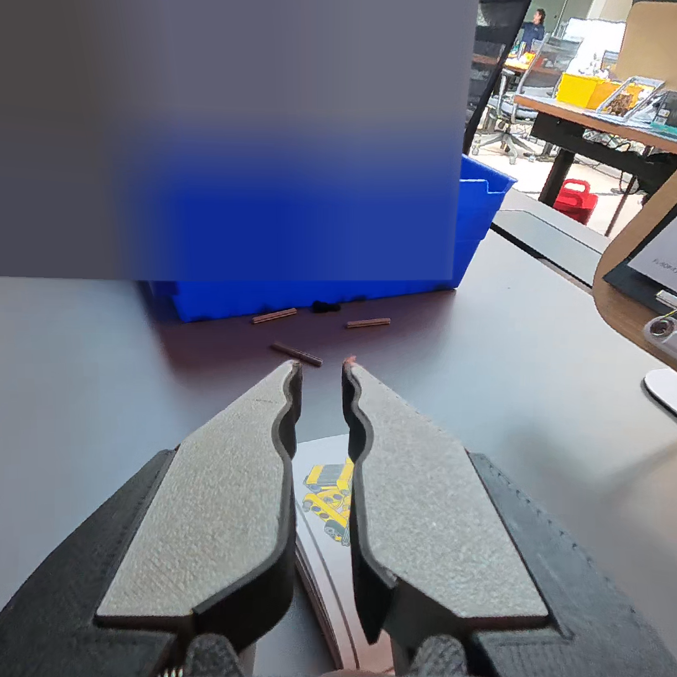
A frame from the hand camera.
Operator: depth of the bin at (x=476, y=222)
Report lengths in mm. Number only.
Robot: 406
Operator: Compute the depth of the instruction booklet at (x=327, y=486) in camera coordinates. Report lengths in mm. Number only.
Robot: 202
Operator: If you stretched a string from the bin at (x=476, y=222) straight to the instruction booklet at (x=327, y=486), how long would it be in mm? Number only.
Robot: 288
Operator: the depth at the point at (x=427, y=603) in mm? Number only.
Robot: 61
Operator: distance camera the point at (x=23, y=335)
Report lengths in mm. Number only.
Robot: 294
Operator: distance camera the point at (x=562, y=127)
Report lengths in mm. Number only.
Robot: 2167
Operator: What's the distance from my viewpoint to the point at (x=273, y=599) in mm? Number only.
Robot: 65
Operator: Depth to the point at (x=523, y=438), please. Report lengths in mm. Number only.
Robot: 284
